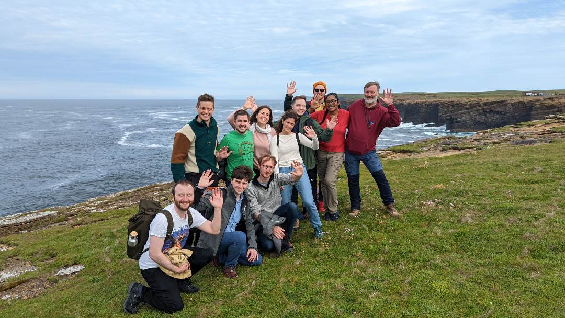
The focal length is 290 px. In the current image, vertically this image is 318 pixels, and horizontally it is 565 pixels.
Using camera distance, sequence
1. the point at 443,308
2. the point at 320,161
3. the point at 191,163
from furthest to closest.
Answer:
the point at 320,161 > the point at 191,163 > the point at 443,308

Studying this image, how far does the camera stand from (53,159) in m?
66.2

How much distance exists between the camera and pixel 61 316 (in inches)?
289

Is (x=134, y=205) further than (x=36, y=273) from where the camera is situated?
Yes

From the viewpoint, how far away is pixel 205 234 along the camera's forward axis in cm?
814

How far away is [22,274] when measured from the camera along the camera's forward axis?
1144cm

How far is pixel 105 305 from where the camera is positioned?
24.8 feet

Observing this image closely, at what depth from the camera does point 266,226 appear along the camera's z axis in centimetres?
844

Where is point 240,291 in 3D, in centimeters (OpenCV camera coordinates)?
(-108, 338, 732)

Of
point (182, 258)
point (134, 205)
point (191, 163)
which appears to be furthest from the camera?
point (134, 205)

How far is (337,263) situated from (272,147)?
404 cm

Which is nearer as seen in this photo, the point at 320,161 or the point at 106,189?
the point at 320,161

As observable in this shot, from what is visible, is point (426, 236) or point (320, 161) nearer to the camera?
point (426, 236)

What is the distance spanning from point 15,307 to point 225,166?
7.30m

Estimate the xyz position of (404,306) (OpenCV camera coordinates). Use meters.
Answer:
(2.57, 3.12, 6.05)

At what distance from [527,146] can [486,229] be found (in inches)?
982

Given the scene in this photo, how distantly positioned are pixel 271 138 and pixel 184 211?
12.6ft

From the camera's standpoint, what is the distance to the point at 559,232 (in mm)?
8117

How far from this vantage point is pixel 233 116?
9.45 m

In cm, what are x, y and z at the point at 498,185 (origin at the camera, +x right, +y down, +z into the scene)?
(991, 123, 1312)

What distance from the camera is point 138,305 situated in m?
7.05

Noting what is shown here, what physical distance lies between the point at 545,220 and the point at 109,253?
16032 millimetres

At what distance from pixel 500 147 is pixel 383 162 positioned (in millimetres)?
11390
